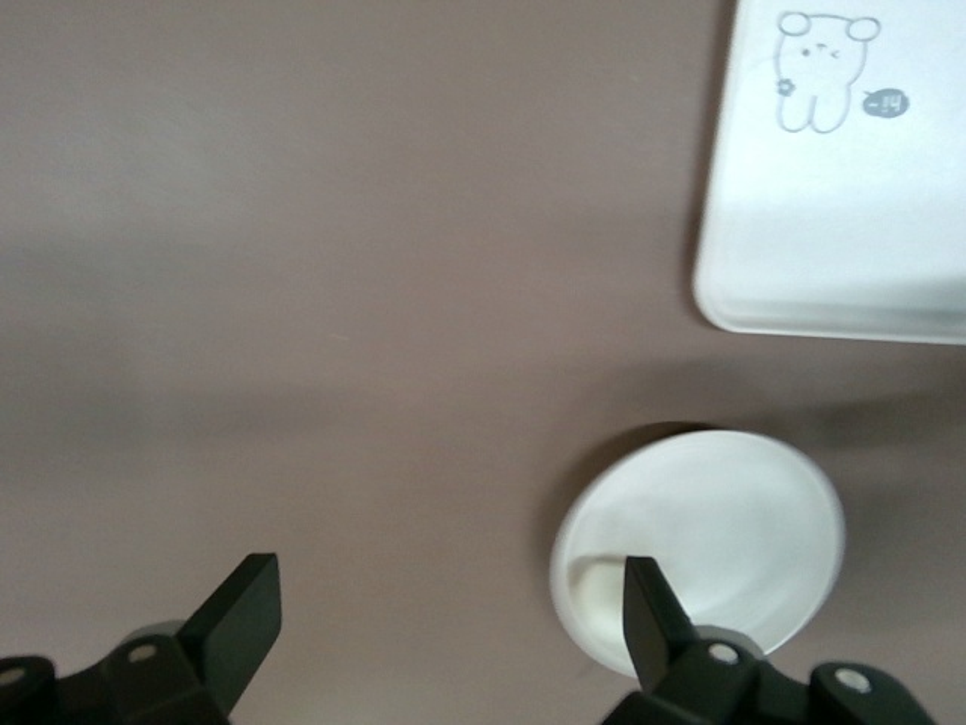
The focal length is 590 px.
how far forward along the gripper's pointing direction is the plate near (x=710, y=544) relative to the finger tips

254 mm.

From the wrist camera, does the plate near (x=710, y=544) show up left or right of the gripper?

Right.

